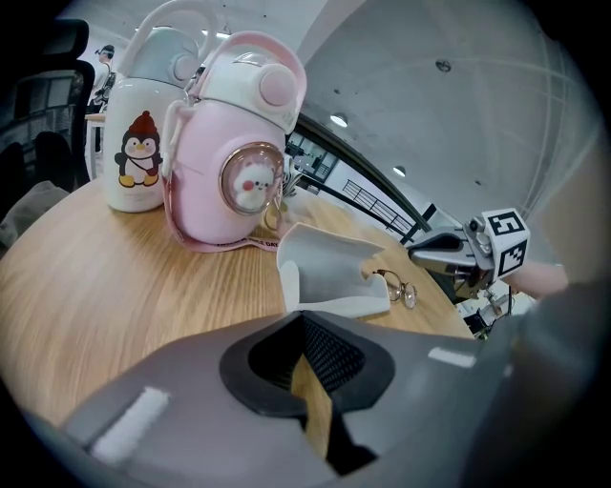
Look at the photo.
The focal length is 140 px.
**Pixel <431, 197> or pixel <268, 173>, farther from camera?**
Pixel <431, 197>.

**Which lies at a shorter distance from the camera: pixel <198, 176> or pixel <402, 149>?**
Pixel <198, 176>.

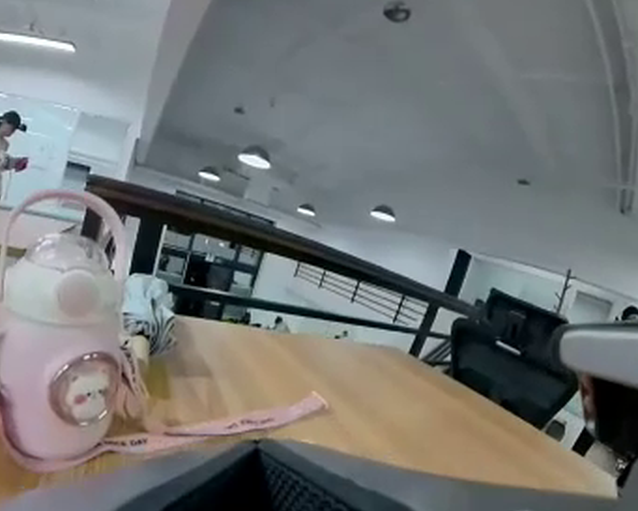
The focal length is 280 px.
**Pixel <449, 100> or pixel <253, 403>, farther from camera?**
Pixel <449, 100>.

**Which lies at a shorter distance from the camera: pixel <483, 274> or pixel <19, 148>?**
Pixel <19, 148>.

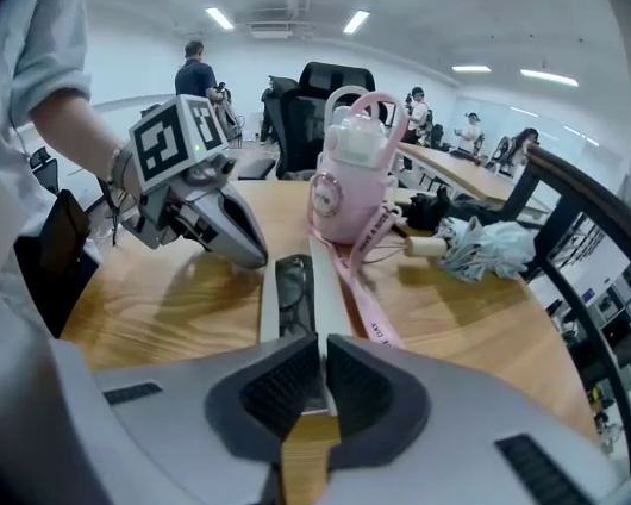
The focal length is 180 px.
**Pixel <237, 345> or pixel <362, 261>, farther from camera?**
Pixel <362, 261>.

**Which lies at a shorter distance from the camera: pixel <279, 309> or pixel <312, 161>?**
Pixel <279, 309>.

